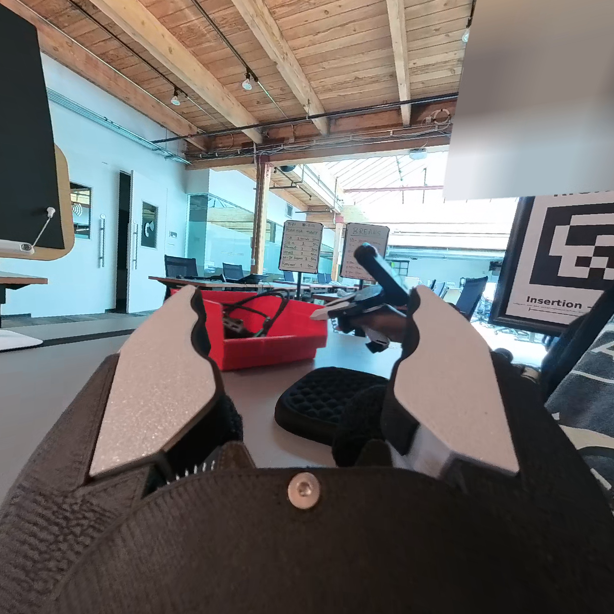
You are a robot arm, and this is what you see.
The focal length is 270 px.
nearer of point (126, 192) and point (197, 54): point (197, 54)
farther from lens, point (85, 301) or point (347, 84): point (85, 301)
point (137, 446) range from camera (metres): 0.06
point (577, 343) depth (from camera) (metres): 0.24
depth to point (103, 259) (metres): 4.48
